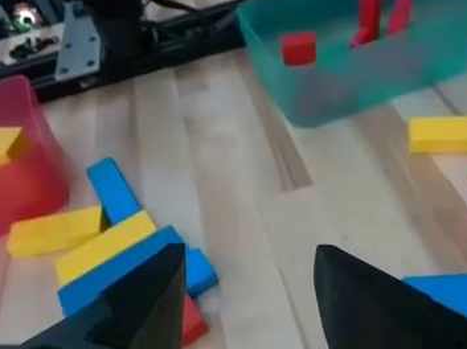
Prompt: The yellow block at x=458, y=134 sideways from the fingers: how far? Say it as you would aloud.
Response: seventeen centimetres right

